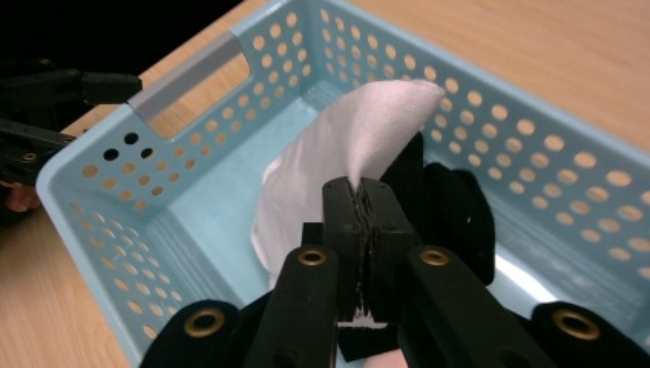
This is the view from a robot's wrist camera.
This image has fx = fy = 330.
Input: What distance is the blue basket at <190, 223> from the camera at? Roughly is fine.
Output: The depth is 25 centimeters.
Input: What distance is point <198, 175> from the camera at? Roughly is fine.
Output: The depth is 26 centimeters.
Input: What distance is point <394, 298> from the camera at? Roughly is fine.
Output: The depth is 8 centimeters.
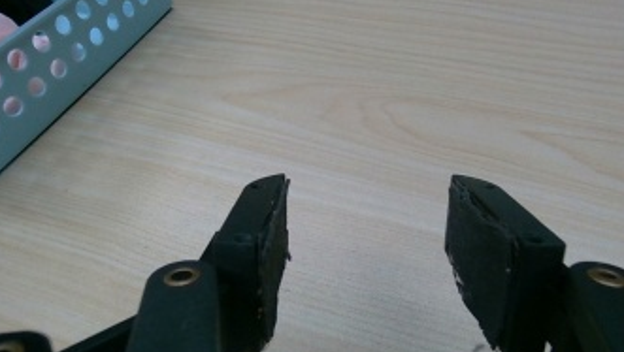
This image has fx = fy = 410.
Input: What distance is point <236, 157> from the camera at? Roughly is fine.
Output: The depth is 20 centimeters.
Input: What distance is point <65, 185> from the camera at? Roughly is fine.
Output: The depth is 19 centimeters.
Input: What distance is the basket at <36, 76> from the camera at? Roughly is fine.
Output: The depth is 20 centimeters.
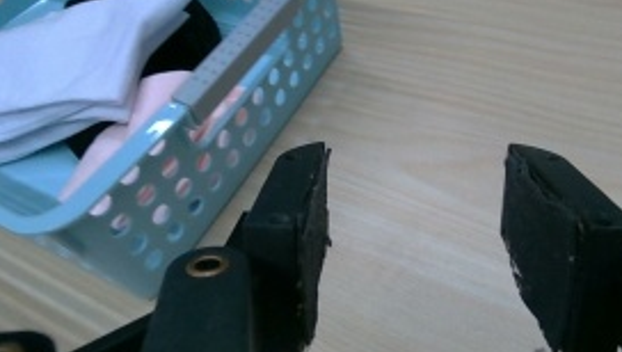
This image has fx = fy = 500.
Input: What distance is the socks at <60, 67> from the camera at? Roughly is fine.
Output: The depth is 29 centimeters.
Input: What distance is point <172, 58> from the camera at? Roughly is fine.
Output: The depth is 31 centimeters.
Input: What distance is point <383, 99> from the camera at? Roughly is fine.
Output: The depth is 29 centimeters.
